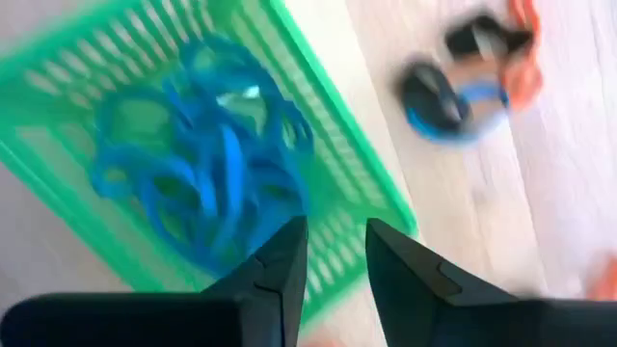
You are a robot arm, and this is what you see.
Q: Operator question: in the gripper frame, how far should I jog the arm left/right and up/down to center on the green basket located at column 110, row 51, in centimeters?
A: Shift 11 centimeters left and 6 centimeters up.
